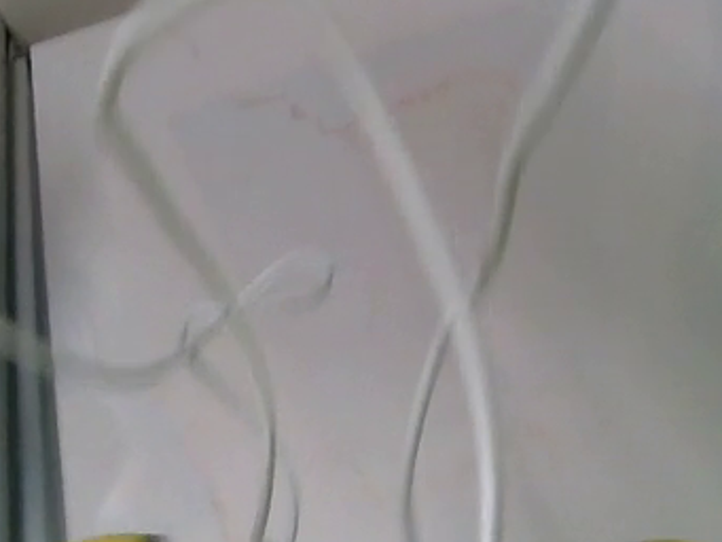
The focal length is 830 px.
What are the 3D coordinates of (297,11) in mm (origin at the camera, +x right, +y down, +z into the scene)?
(-39, -162, 522)

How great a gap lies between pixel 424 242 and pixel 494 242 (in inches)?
1.16

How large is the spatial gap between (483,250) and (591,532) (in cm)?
13.0

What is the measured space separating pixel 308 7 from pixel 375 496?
340 millimetres

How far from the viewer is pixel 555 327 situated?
316 millimetres

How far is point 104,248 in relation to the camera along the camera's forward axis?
15.83 inches

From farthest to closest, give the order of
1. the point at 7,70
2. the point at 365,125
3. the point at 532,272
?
1. the point at 7,70
2. the point at 365,125
3. the point at 532,272

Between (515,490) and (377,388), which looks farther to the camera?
(377,388)

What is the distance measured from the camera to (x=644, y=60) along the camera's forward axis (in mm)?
419

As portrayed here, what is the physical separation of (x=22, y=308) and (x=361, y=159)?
17.3 cm

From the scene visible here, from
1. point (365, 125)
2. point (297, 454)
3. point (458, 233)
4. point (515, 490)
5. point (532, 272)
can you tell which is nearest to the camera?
point (515, 490)

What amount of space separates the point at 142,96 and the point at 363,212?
0.602 feet

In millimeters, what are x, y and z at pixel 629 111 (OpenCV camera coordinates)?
(128, -76, 394)

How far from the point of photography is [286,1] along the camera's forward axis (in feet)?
1.749

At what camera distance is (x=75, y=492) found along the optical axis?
30.9 centimetres

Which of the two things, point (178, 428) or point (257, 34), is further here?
point (257, 34)

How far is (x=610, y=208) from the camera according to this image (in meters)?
0.352

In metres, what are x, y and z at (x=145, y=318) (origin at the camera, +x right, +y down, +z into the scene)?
(-0.094, 0.021, 0.364)

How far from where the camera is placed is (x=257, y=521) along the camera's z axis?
28.3 cm

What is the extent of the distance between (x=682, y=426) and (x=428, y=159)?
7.01 inches

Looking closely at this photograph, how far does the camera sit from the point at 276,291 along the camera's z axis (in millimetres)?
360

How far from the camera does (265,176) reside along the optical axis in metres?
0.414

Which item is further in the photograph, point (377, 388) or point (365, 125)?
point (365, 125)
